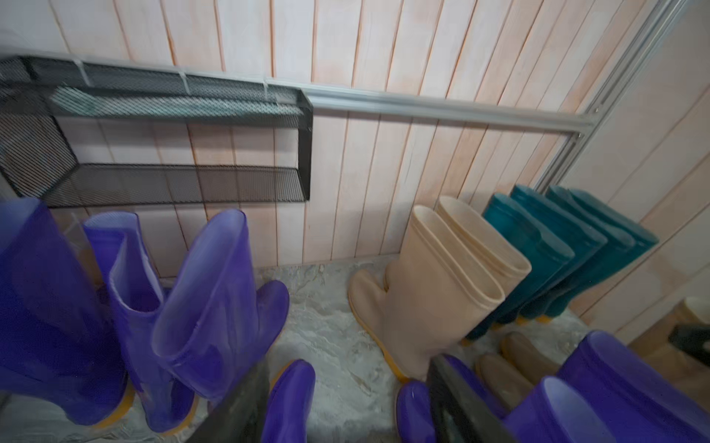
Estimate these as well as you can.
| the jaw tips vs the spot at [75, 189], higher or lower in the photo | lower |
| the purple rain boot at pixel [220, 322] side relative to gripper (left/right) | left |
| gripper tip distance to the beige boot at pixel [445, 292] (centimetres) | 25.5 |
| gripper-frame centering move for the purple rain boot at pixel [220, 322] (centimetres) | 11.9 left, then 9.1 down |
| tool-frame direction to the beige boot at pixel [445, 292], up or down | down |
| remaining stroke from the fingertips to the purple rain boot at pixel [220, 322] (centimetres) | 10.6 |
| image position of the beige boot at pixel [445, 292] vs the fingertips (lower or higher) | higher |
